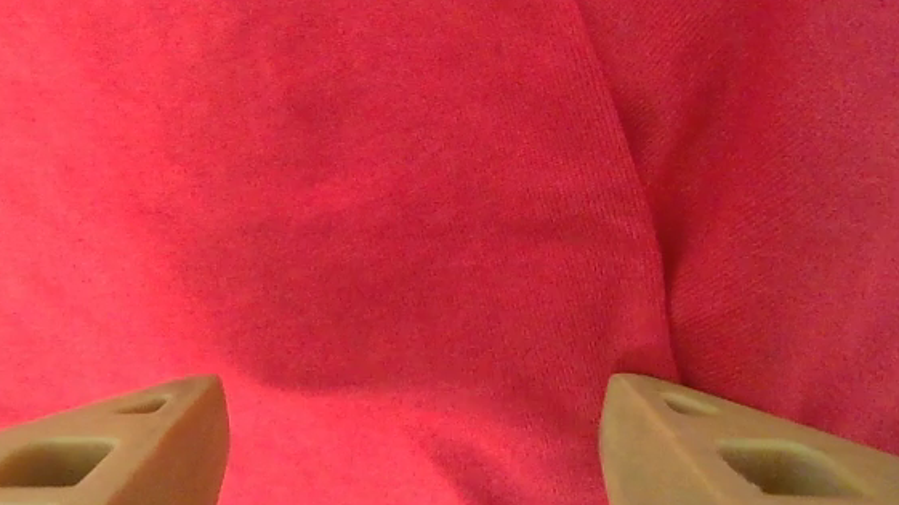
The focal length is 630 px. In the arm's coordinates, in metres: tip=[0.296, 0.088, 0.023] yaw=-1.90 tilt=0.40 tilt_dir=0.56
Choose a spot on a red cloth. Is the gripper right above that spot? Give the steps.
Red cloth: at (409, 117)
Where the gripper would land: (428, 383)
Offset right in the image ≈ -0.003 m
Offset up in the image ≈ 0.041 m
Image right, in the arm's axes = (cos(yaw), sin(yaw)) = (cos(-1.90), sin(-1.90)) = (-0.323, -0.946)
Image up, in the arm's axes = (-sin(yaw), cos(yaw)) = (0.946, -0.323)
Move = offset right × image right + offset up × image up = -0.003 × (-0.323, -0.946) + 0.041 × (0.946, -0.323) = (0.040, -0.010) m
New position = tip + move = (0.296, 0.088) + (0.040, -0.010) = (0.336, 0.078) m
Length of the move = √(0.040² + (-0.010)²) = 0.041 m
Lined up (within 0.02 m)? 0.041 ≥ 0.02, so no
